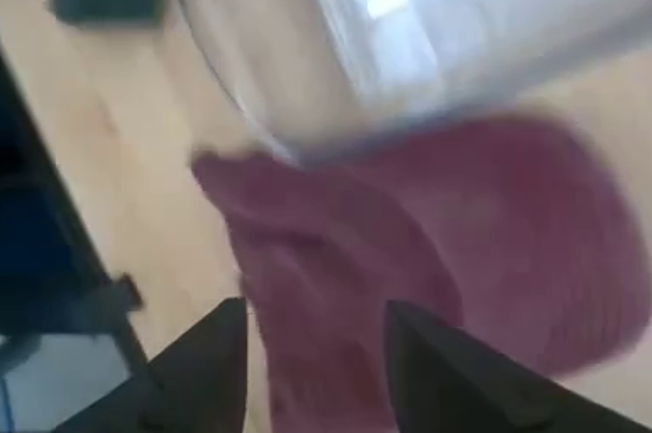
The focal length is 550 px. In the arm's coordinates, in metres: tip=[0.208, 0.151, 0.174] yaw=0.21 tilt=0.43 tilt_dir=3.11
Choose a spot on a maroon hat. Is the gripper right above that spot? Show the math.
Maroon hat: at (469, 224)
Spot straight below the gripper: (433, 184)
Gap right in the picture ≈ 0.018 m
Gap up in the picture ≈ -0.015 m
Picture right, in the arm's axes = (cos(yaw), sin(yaw)) = (cos(0.21), sin(0.21)) = (0.978, 0.208)
Picture up, in the arm's axes = (-sin(yaw), cos(yaw)) = (-0.208, 0.978)
Move = gap right × picture right + gap up × picture up = 0.018 × (0.978, 0.208) + (-0.015) × (-0.208, 0.978) = (0.021, -0.011) m
Target = tip + move = (0.208, 0.151) + (0.021, -0.011) = (0.229, 0.140) m
Distance to move = √(0.021² + (-0.011)²) = 0.024 m
Lined up (within 0.02 m)? 0.024 ≥ 0.02, so no
